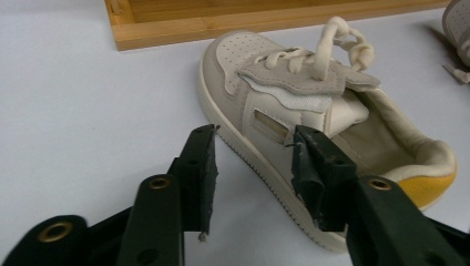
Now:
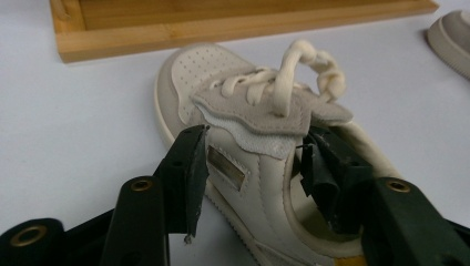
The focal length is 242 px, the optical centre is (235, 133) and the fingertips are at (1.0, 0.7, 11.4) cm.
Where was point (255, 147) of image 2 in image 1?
[297, 105]
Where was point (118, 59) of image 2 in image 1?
[163, 47]
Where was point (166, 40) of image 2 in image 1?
[204, 31]
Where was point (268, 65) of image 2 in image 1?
[301, 46]
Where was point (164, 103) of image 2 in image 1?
[210, 80]
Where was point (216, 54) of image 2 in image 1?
[254, 39]
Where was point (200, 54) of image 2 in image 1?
[240, 39]
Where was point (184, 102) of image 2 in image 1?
[230, 77]
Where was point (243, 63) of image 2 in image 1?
[278, 47]
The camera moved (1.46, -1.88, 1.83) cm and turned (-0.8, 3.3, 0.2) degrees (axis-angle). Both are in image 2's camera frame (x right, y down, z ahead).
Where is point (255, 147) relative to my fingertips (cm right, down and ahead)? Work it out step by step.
In image 1: (297, 105)
Lens distortion: small
Corrected for the turn = (297, 105) rotated by (0.8, -3.3, -0.2) degrees = (282, 102)
Parallax in y = 102 − 147 = -45 px
Pixels from centre = 102 − 133 = -31 px
Depth = (focal length × move down − pixels from centre × move ahead) / parallax = (242 × (-1.88) − (-31) × 1.83) / (-45) = (-454.96 − (-56.73)) / (-45) = -398.23 / (-45) = 8.8 cm
Right of the camera = (x − centre x) × depth / focal length = (255 − 235) × 8.8 / 242 = 0.7 cm
Down from the camera = (y − centre y) × depth / focal length = (147 − 133) × 8.8 / 242 = 0.5 cm
Offset = (right, down, depth) − fingertips = (0.7, 0.5, 8.8) − (1.0, 0.7, 11.4) = (-0.3, -0.2, -2.6) cm
Between the fingers? yes
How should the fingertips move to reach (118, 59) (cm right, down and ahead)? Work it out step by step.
In image 1: (163, 47)
Lens distortion: small
Corrected for the turn = (163, 47) rotated by (0.8, -3.3, -0.2) degrees = (147, 42)
Parallax in x = 147 − 118 = 29 px
Pixels from centre = 147 − 235 = -88 px
Depth = (focal length × move right − pixels from centre × move ahead) / parallax = (242 × 1.46 − (-88) × 1.83) / 29 = (353.32 − (-161.04)) / 29 = 514.36 / 29 = 17.7 cm
Right of the camera ≈ -8.7 cm
Down from the camera ≈ -5.5 cm
Offset = (right, down, depth) − fingertips = (-8.7, -5.5, 17.7) − (1.0, 0.7, 11.4) = (-9.7, -6.2, 6.3) cm
Between the fingers? no
